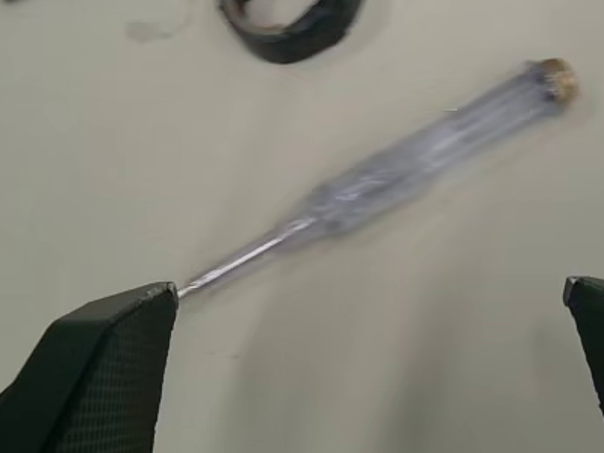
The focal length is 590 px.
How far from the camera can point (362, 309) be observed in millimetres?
146

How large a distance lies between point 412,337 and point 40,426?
97 millimetres

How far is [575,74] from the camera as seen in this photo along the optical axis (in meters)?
0.148

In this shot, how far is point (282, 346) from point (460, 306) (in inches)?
1.76

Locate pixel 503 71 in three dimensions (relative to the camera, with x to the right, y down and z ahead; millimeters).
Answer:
(52, -40, 154)

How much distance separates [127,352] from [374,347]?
77 mm

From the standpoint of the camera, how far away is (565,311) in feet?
0.425

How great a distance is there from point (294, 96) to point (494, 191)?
2.47 inches

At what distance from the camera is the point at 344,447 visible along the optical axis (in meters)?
0.136

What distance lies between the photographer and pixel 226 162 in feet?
0.561

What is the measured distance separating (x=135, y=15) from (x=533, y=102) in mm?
133

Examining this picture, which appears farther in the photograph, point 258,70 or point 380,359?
point 258,70

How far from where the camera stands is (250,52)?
18.2 cm

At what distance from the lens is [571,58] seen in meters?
0.149

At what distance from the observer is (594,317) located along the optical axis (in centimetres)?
9.3

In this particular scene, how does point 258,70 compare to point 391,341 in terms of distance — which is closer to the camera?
point 391,341

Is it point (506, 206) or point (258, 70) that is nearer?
point (506, 206)

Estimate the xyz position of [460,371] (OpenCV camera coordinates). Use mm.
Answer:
(36, 33, 134)

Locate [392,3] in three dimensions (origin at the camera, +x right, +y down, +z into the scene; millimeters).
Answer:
(26, -64, 171)

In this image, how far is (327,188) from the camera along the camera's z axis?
148 millimetres

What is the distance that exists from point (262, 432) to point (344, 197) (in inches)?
2.37
